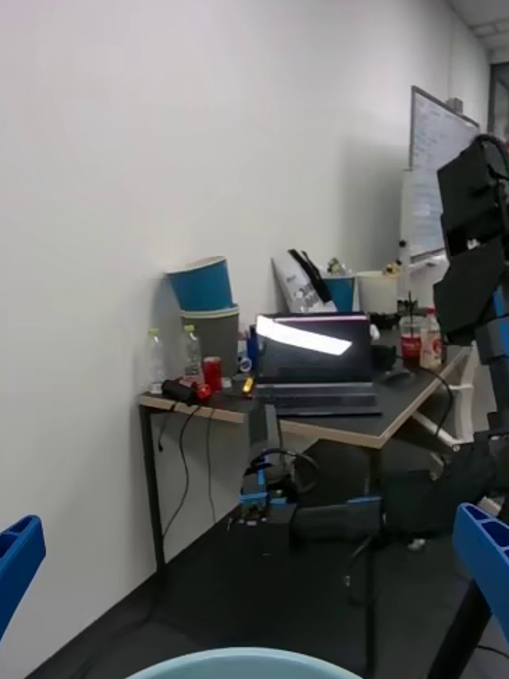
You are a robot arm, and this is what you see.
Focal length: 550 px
<question>Distance, the spot at pixel column 448, row 283 to the cluttered desk at column 398, row 400? Not visible? Then just say "absent".</question>
<answer>1.19 m</answer>
<question>Which is nearer in depth, the spot at pixel column 477, row 245 or the spot at pixel column 43, row 109?</question>
<answer>the spot at pixel column 477, row 245</answer>
<question>Does the spot at pixel column 327, row 93 appear closer to the camera than the spot at pixel column 280, row 585 in this picture? Return a boolean.</question>
<answer>false</answer>
